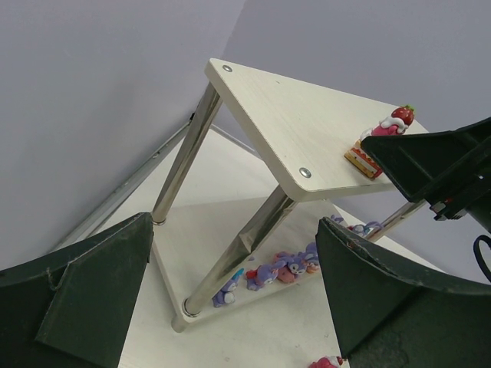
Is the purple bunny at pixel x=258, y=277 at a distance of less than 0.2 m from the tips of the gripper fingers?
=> no
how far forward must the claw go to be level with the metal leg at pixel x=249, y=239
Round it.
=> 7 cm
